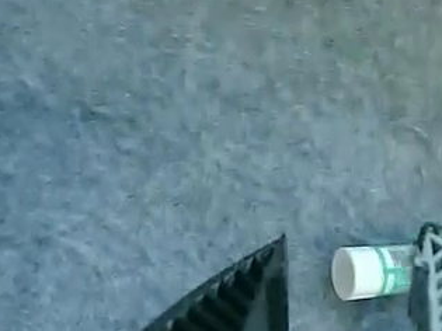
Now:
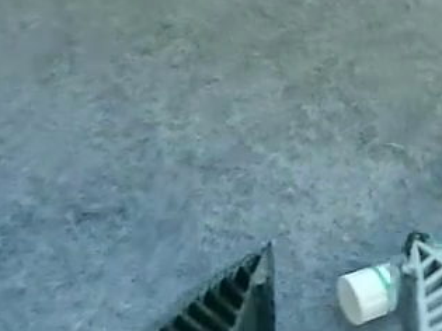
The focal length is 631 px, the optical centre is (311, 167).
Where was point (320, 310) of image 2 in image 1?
[310, 277]
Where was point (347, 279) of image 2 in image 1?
[346, 253]
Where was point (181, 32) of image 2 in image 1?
out of view
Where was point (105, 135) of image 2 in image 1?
[131, 36]
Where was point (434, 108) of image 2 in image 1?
out of view
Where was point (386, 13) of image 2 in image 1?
out of view
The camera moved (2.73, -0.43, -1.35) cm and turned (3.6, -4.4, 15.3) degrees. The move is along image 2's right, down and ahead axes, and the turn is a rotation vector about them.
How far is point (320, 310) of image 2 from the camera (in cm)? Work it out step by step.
Match in image 1: (310, 277)
Lens distortion: small
Corrected for the turn = (310, 277) rotated by (-3.6, 4.4, -15.3) degrees = (393, 308)
Shift in x = 393 - 320 = 73 px
Pixels from centre = 393 - 311 = 82 px
Depth = (focal length · move right - pixels from centre · move ahead) / shift = (631 · 2.73 - 82 · (-1.35)) / 73 = (1722.63 - (-110.7)) / 73 = 1833.33 / 73 = 25.1 cm
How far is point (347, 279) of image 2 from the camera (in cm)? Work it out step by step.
Match in image 1: (346, 253)
Lens distortion: small
Corrected for the turn = (346, 253) rotated by (-3.6, 4.4, -15.3) degrees = (422, 275)
Shift in x = 422 - 347 = 75 px
Pixels from centre = 422 - 311 = 111 px
Depth = (focal length · move right - pixels from centre · move ahead) / shift = (631 · 2.73 - 111 · (-1.35)) / 75 = (1722.63 - (-149.85)) / 75 = 1872.48 / 75 = 25.0 cm
